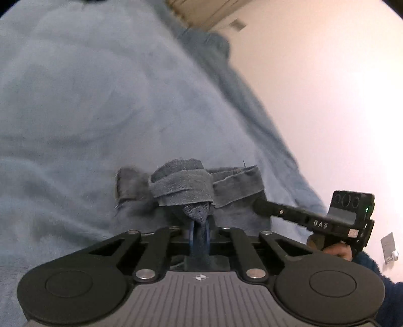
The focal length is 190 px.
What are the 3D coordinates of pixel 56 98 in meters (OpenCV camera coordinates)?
(-0.221, -0.114, 0.204)

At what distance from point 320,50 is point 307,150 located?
0.784 meters

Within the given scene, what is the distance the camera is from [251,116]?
1.005m

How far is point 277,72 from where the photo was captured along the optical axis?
114.6 centimetres

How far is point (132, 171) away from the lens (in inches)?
9.29

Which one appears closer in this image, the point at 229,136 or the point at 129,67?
the point at 129,67

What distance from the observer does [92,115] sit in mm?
241

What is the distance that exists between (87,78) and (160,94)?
0.530 feet

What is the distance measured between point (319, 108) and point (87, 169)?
124.1 centimetres

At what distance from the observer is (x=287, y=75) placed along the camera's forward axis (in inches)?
43.20

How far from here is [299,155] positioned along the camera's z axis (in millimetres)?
1056

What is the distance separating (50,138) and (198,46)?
4.444ft

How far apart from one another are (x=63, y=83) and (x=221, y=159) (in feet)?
1.153

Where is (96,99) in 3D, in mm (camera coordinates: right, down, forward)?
(-175, -123, 257)

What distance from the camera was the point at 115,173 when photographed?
22.4 cm

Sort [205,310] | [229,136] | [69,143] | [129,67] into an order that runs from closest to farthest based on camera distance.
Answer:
[205,310] → [69,143] → [129,67] → [229,136]

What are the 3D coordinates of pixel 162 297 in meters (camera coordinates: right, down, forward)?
(-0.014, 0.041, 0.052)

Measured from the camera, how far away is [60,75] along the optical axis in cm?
22.1

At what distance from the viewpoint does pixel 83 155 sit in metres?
0.206

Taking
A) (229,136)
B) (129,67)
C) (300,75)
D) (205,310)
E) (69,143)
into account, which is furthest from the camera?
(300,75)

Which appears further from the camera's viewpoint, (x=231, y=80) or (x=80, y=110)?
(x=231, y=80)

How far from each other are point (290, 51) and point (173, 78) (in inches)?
46.34

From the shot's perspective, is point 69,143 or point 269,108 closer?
point 69,143
